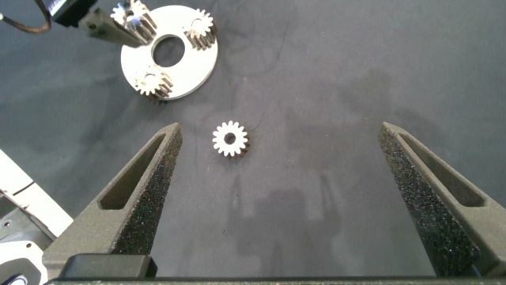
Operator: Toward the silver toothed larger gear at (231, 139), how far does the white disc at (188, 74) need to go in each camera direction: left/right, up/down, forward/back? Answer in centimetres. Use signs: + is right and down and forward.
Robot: 6.0, 8.9, -3.1
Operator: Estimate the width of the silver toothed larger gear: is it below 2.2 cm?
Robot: no
